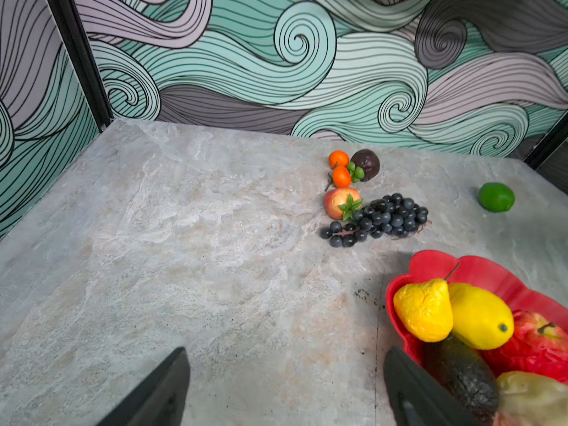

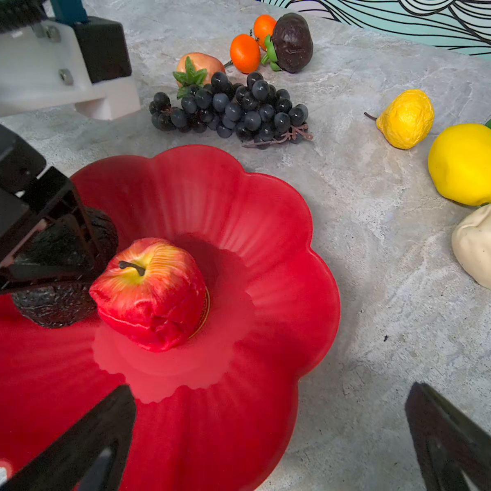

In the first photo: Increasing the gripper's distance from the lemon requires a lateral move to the left.
